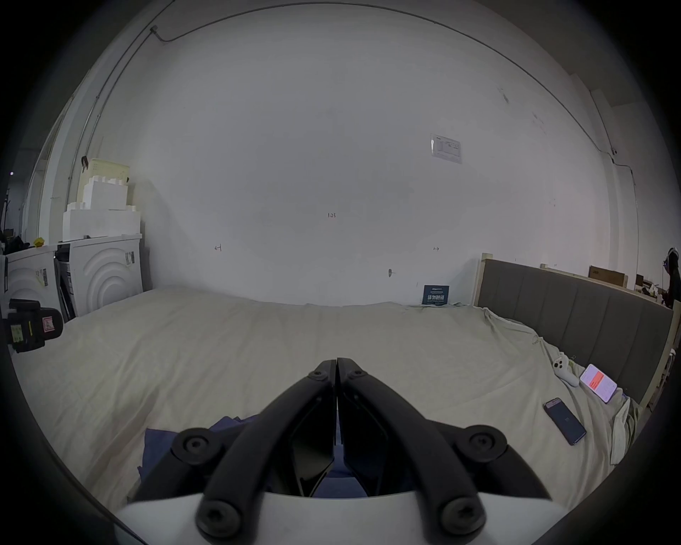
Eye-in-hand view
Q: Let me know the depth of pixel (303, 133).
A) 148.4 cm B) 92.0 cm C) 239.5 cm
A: B) 92.0 cm
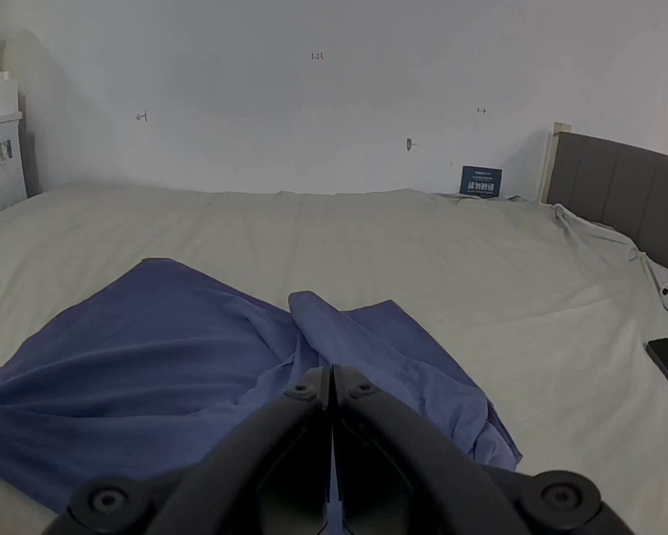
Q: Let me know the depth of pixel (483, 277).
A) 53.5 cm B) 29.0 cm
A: A) 53.5 cm
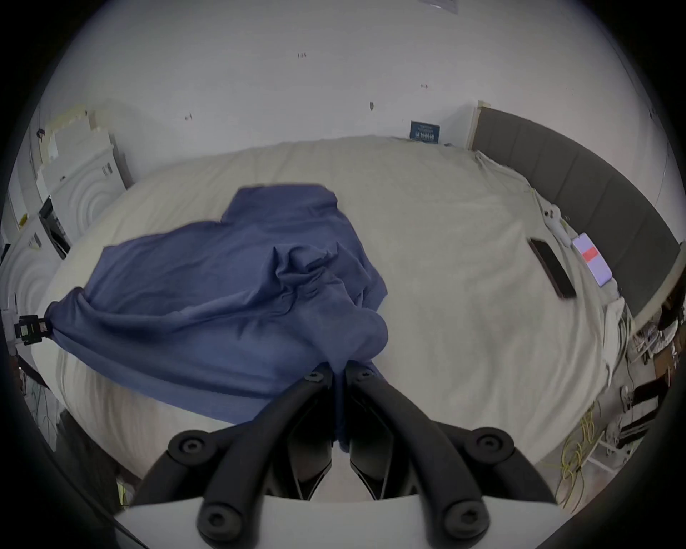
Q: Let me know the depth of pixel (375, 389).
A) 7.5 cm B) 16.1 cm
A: A) 7.5 cm
